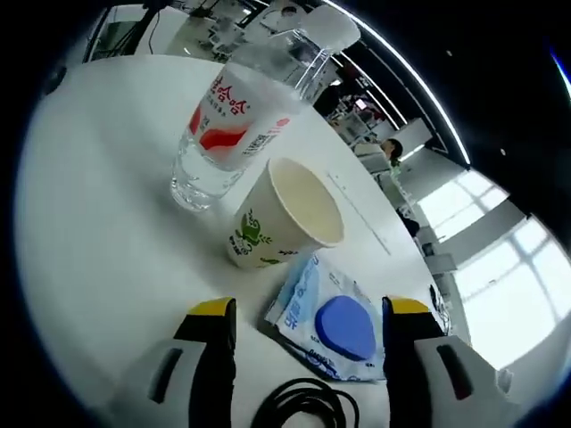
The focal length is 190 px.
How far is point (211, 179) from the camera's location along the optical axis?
11.6 cm

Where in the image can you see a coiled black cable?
[303,406]

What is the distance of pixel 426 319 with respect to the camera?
6.9 centimetres

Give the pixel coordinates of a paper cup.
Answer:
[287,214]

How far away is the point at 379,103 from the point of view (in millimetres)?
4755

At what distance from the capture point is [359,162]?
906 millimetres

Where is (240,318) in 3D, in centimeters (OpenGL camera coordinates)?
(-5.0, -7.7, -12.8)

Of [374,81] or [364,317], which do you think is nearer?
[364,317]

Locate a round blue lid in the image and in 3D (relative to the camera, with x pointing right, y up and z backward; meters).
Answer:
(332, 323), at (0.030, -0.109, -0.178)

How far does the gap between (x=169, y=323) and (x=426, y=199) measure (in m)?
4.836

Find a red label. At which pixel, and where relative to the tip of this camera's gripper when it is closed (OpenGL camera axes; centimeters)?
(227, 120), offset (-3.9, 10.4, 3.8)

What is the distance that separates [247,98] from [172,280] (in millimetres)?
124

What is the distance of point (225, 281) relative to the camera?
0.136m

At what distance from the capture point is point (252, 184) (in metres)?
0.222

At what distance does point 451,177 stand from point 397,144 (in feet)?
10.377

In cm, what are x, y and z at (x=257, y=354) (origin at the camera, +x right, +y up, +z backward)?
(-3.7, -10.5, -11.8)

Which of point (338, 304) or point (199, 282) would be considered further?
point (338, 304)

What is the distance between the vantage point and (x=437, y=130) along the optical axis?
3.795 metres

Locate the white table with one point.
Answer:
(98, 232)

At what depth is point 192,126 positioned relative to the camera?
93 mm

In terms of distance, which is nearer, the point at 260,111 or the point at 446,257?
the point at 260,111

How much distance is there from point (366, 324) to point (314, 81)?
26.6cm
